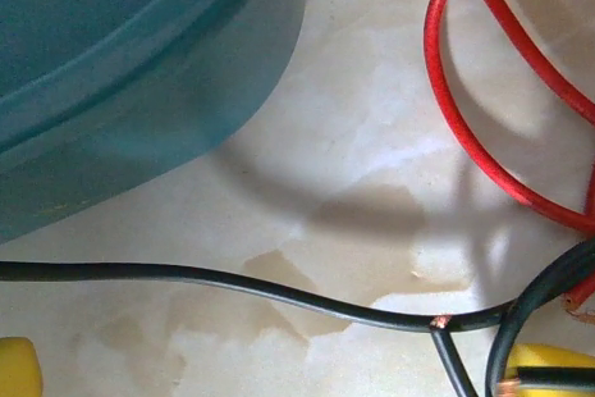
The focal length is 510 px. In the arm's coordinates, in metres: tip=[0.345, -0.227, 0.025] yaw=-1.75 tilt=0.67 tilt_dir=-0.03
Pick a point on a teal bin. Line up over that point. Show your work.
Teal bin: pixel (76, 31)
Where the gripper would land: (276, 359)
Gap right in the picture ~ -0.048 m
Gap up in the picture ~ 0.077 m
Picture right, in the arm's axes = (cos(yaw), sin(yaw)) = (cos(-1.75), sin(-1.75)) = (-0.178, -0.984)
Picture up, in the arm's axes = (-sin(yaw), cos(yaw)) = (0.984, -0.178)
Move = gap right * picture right + gap up * picture up = -0.048 * (-0.178, -0.984) + 0.077 * (0.984, -0.178) = (0.084, 0.034) m
Target = tip + move = (0.345, -0.227) + (0.084, 0.034) = (0.429, -0.193) m
Length of the move = sqrt(0.084**2 + 0.034**2) = 0.091 m
Lined up already (within 0.02 m)? 0.091 >= 0.02, so no
